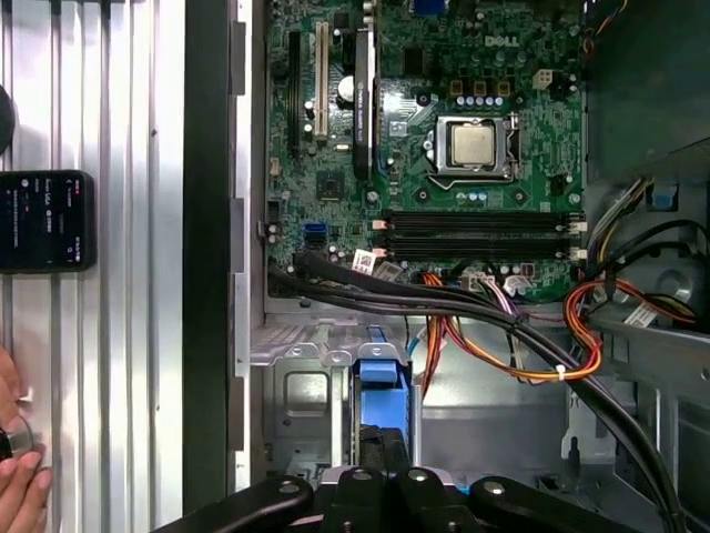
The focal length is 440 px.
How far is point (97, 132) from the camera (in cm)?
35.3
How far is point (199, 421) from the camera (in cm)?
18.0
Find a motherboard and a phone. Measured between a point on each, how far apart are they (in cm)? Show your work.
Motherboard: at (444, 144), depth ~ 33.4 cm
Phone: at (46, 219), depth ~ 34.0 cm
Difference across the image ~ 31.5 cm
Depth difference = 34.0 - 33.4 = 0.6 cm
Distance = sqrt(difference across the image**2 + depth difference**2) = sqrt(31.5**2 + 0.6**2) = 31.5 cm
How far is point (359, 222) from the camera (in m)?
0.337
